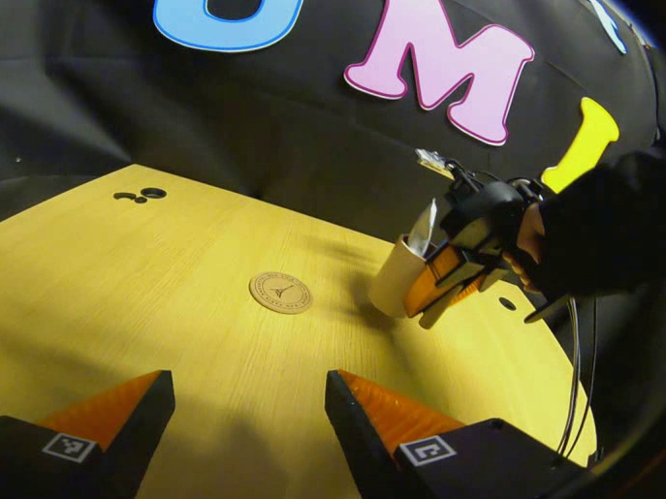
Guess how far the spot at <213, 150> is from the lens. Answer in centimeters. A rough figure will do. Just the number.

58

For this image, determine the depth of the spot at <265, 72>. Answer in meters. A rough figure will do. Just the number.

0.48

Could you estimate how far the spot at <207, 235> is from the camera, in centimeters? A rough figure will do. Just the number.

48

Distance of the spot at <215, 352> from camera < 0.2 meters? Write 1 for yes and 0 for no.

0

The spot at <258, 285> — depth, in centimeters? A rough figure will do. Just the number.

42

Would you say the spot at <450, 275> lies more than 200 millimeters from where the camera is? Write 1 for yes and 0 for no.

1

